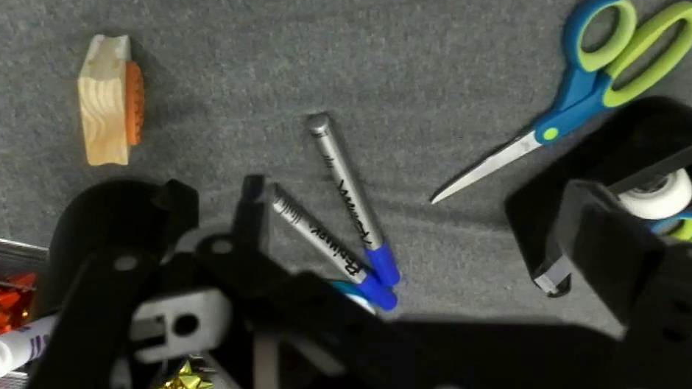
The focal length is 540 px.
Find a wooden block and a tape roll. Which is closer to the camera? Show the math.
Wooden block: pixel (110, 76), depth ≈ 26.2 cm
Tape roll: pixel (656, 201), depth ≈ 35.1 cm
Comparison: 26.2 < 35.1
Answer: wooden block
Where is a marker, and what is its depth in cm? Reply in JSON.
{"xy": [319, 122], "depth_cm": 33.2}
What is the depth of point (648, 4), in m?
0.333
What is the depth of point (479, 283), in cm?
45.7
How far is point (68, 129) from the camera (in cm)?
31.6
